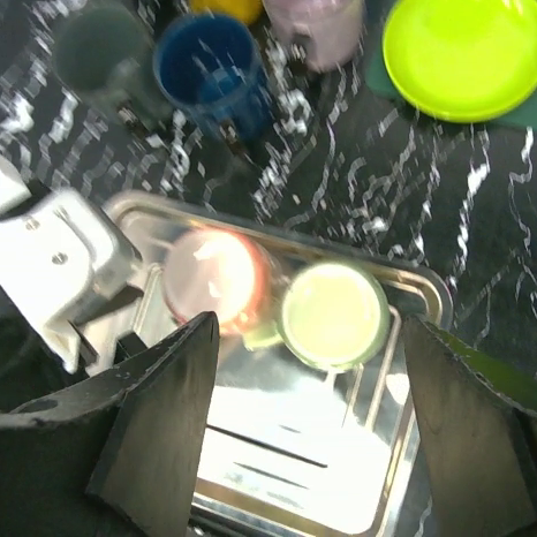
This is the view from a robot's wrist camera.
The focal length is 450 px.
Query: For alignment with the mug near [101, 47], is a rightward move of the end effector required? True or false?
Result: false
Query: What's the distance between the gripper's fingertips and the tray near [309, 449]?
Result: approximately 289 mm
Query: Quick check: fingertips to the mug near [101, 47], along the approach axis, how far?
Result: approximately 353 mm
